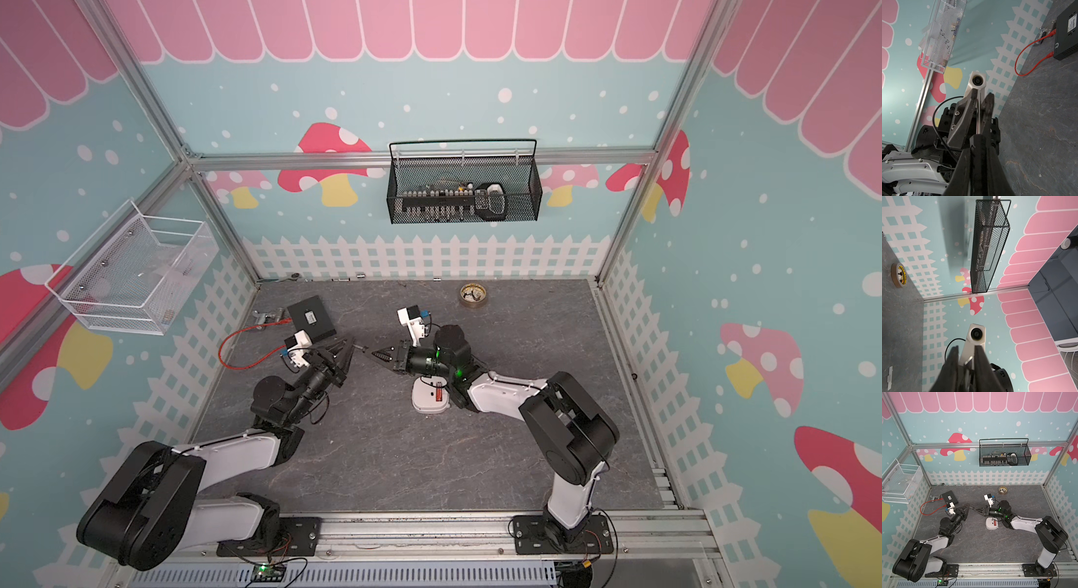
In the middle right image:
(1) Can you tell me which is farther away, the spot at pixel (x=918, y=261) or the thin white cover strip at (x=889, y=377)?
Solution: spot at pixel (x=918, y=261)
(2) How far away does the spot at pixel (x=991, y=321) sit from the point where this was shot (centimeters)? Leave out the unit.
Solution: 89.9
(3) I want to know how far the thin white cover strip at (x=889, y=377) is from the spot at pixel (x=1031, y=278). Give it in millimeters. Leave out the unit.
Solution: 1089
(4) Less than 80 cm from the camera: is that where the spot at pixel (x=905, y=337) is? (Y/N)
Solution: Y.
